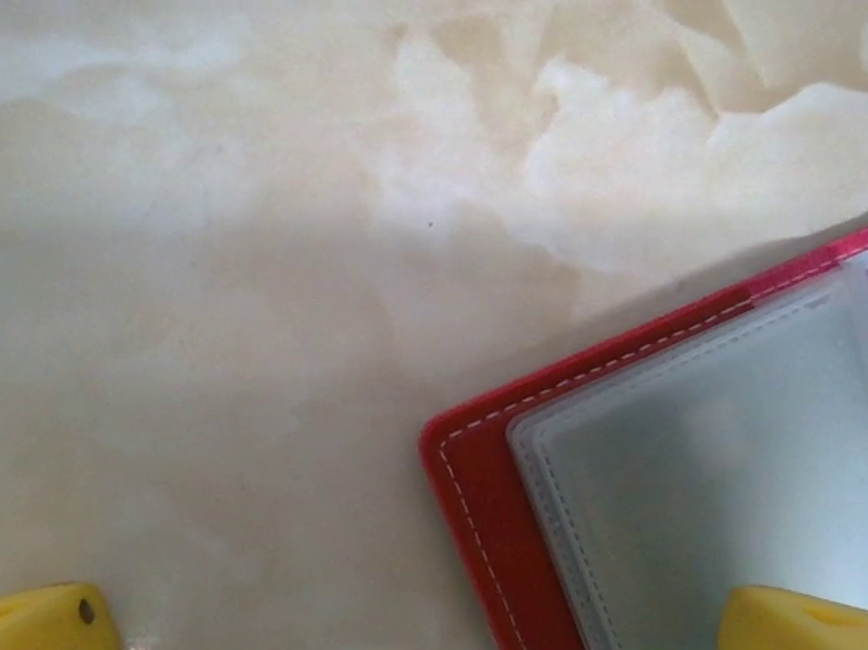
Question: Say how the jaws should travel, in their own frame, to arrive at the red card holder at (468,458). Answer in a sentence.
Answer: The hand-frame displacement from the fingertips to the red card holder is 0.9 centimetres right, 1.9 centimetres up and 1.3 centimetres forward.

